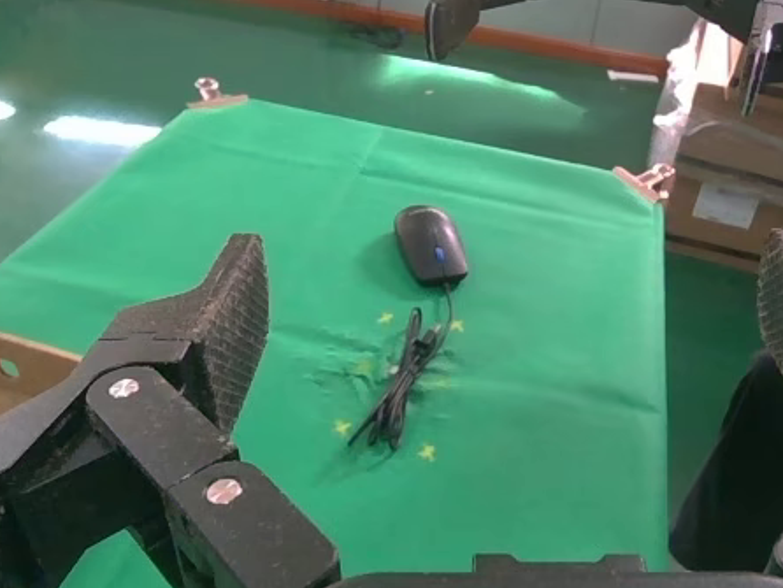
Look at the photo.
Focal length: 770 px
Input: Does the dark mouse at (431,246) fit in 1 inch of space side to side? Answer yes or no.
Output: No.
